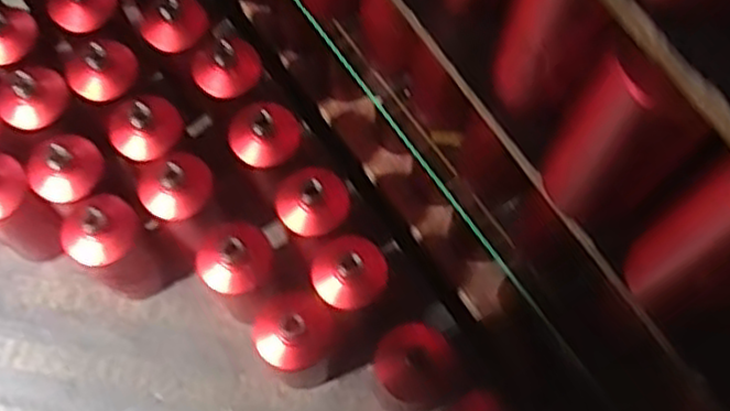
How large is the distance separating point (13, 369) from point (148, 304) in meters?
0.178

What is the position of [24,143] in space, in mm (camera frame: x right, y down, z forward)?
(-403, -74, 912)

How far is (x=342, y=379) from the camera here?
0.978 metres

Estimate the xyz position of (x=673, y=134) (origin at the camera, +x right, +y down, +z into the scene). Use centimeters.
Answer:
(17.7, -4.0, 43.4)

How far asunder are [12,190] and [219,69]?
0.271 meters

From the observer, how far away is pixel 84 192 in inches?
34.94

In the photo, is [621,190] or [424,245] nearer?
[621,190]

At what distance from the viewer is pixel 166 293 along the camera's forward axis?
1.010 m

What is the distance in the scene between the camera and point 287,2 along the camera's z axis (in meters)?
1.063

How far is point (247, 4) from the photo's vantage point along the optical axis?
1.141 meters

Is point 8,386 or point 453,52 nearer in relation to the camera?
point 453,52

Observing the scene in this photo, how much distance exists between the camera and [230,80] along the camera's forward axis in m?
0.923

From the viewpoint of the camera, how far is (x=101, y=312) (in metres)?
1.001

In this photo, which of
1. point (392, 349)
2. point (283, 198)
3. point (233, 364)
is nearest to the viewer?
point (392, 349)

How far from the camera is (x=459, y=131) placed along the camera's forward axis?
81.6cm

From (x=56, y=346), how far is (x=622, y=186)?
2.502ft

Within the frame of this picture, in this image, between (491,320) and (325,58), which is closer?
(491,320)

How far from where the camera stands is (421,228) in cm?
103.0

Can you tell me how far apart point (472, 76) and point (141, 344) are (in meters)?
0.595

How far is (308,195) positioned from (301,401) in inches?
11.15

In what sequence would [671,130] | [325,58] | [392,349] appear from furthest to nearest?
[325,58], [392,349], [671,130]

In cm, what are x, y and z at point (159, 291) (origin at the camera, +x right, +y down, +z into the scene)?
(-26.6, 11.0, 100.2)

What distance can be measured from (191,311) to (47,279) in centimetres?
19.2
